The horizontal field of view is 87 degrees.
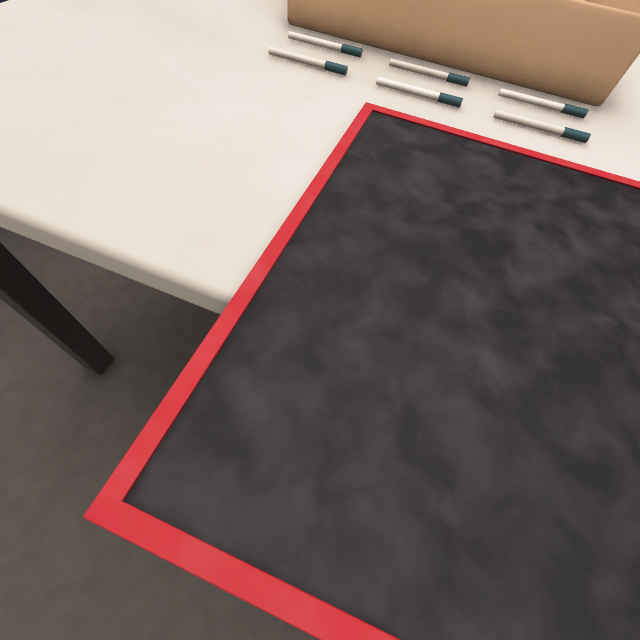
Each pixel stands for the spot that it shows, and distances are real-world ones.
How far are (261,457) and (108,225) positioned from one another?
260 millimetres

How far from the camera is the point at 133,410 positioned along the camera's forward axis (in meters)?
0.948

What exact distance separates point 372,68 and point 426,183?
29.6 centimetres

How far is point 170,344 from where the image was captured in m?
1.063

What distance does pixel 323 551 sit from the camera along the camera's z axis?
0.195m

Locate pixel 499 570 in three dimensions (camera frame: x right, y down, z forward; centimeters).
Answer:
(10.5, 14.7, 19.8)

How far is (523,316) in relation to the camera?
299 mm

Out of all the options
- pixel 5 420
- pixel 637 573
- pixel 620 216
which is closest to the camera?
pixel 637 573

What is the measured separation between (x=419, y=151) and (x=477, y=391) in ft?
1.026

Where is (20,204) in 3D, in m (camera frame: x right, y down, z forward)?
(-0.286, -0.110, 0.323)

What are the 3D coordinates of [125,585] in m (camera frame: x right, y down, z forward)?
(-0.430, 0.587, 0.749)

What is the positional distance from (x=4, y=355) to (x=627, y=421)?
138.1cm

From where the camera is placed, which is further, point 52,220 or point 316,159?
point 316,159

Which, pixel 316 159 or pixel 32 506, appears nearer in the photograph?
pixel 316 159

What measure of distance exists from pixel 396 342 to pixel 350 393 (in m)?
0.059

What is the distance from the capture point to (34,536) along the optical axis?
780 millimetres

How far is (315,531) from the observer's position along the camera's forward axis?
20.0 cm

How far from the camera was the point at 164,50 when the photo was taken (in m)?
0.516

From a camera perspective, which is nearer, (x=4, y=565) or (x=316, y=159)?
(x=316, y=159)

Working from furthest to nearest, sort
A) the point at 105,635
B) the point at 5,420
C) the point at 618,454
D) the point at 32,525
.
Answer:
the point at 5,420, the point at 32,525, the point at 105,635, the point at 618,454

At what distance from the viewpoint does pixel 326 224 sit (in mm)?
339

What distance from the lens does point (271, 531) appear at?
0.651 ft

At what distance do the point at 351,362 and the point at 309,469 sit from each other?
8.3 centimetres
